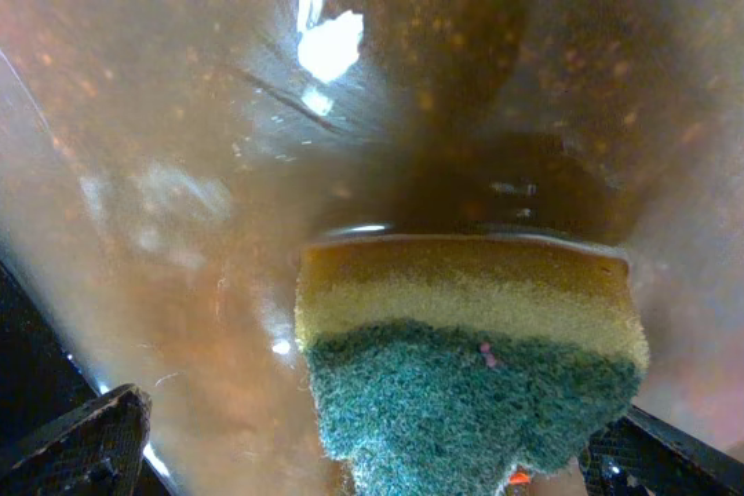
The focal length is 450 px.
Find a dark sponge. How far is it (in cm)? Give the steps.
Position in the image: (437, 419)
Edges: (318, 408), (626, 408)
Apparent size = 626 - 318 = 308 px
Real size ≈ 5.0 cm
Distance from the camera = focal length * real size / apparent size = 450 * 5.0 / 308 = 7.3 cm
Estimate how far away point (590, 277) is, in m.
0.073
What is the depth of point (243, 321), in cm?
10.2
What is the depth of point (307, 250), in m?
0.091
